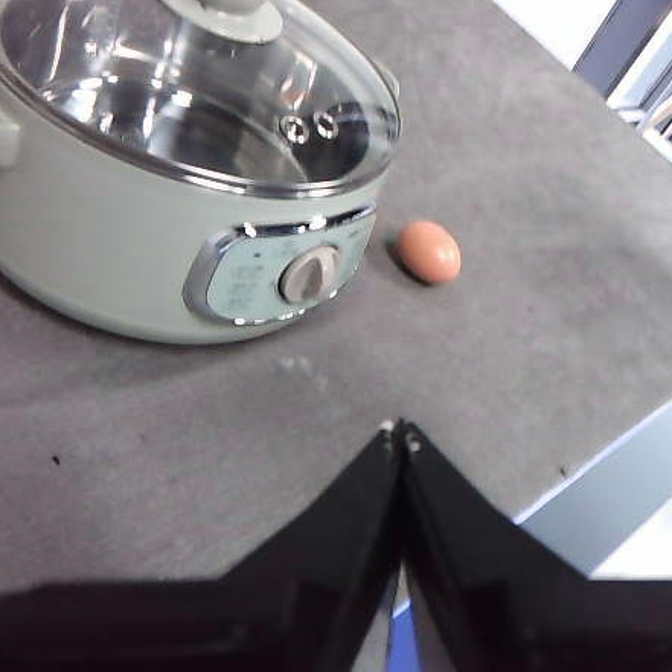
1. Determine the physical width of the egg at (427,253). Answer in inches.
2.3 in.
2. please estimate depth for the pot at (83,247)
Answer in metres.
0.342 m.
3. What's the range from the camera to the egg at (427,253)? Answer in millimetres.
548 mm.
